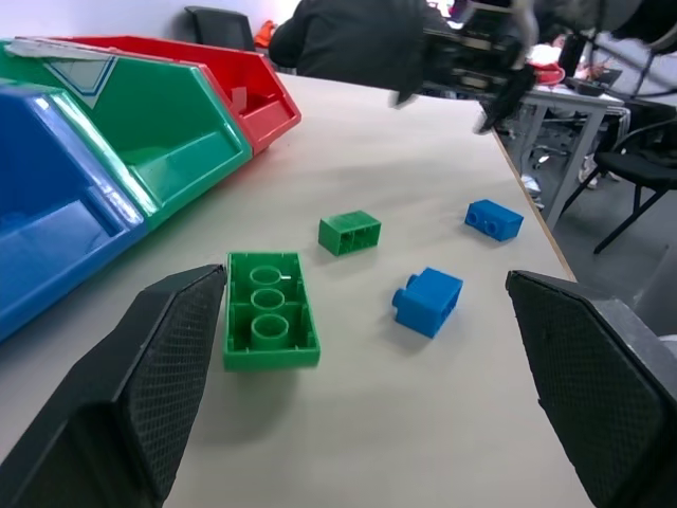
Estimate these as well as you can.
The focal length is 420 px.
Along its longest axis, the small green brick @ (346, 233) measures 3.9 centimeters.
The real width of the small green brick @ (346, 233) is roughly 2.4 centimeters.
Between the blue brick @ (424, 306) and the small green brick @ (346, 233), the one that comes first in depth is the blue brick.
